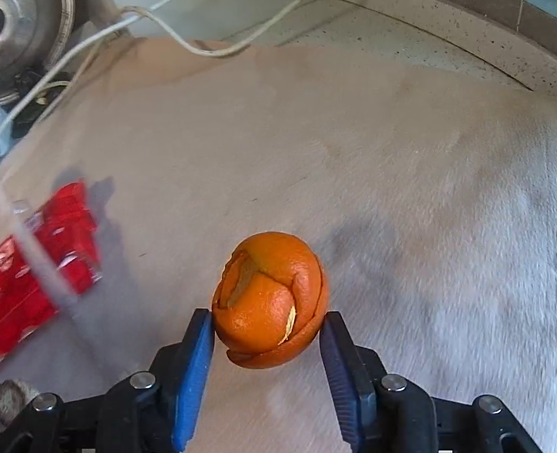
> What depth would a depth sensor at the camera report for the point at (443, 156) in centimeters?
20.1 cm
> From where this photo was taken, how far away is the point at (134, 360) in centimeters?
16.8 cm
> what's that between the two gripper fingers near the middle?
a ball of orange peel
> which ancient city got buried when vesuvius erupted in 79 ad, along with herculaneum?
pompeii
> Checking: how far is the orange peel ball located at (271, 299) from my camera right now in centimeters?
10.9 cm
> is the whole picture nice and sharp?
no, parts of it look soft and smeary, especially around the left side.
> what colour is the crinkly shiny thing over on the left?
it's mostly red.
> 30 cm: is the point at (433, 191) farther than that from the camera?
no
